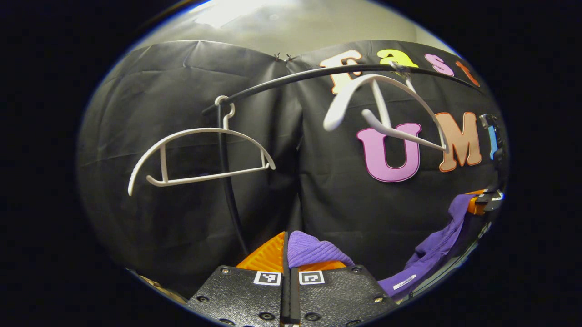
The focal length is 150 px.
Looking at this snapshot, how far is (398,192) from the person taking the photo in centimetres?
50.6

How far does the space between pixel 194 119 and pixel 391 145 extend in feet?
2.60

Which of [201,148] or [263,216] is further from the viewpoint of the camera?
[263,216]

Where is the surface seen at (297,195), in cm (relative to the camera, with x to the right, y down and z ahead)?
(3.5, 17.6, 75.5)

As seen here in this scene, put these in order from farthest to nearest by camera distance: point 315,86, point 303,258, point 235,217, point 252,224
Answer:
point 315,86
point 252,224
point 235,217
point 303,258

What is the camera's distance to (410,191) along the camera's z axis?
0.47 m

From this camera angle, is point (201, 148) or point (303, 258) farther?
point (201, 148)

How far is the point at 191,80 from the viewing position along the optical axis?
14.22 inches

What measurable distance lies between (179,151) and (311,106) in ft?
2.31

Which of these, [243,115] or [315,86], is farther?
[315,86]

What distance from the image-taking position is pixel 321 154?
0.74 m

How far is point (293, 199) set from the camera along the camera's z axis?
0.72m

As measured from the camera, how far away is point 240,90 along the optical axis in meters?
0.54

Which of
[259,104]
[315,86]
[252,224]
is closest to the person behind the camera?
[252,224]

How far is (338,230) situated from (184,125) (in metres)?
0.84

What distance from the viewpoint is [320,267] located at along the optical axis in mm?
74

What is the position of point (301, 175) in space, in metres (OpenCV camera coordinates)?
(0.060, 0.063, 0.787)

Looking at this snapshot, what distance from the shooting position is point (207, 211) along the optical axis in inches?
15.73

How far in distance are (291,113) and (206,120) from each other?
472 millimetres

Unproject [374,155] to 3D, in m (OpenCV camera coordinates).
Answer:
(0.388, -0.056, 0.589)

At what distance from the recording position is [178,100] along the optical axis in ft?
1.08

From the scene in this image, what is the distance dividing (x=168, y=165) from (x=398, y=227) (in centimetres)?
92.4

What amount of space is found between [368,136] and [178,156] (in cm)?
75.8
